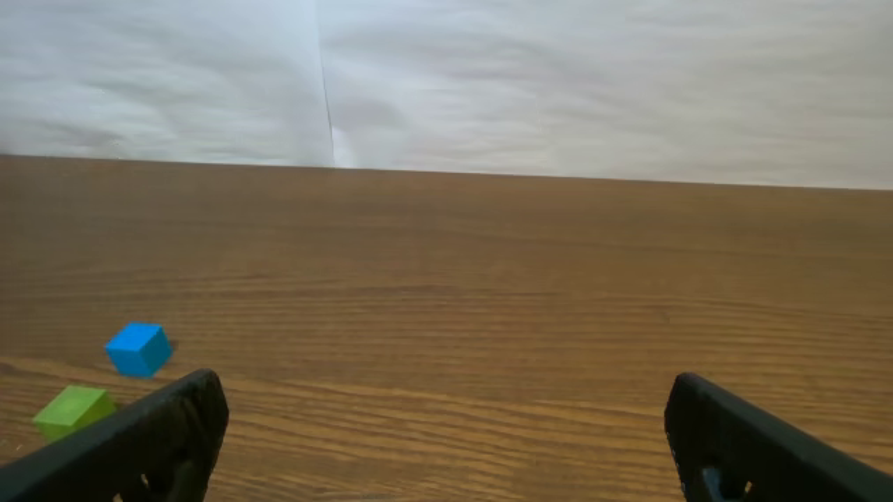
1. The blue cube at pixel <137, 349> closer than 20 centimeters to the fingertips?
No
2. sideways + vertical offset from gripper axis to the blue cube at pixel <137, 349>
Left by 21.7 centimeters / down by 13.3 centimeters
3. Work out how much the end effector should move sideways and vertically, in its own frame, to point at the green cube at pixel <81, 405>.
Left by 22.0 centimeters / down by 13.4 centimeters
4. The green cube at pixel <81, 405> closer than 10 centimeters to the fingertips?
No
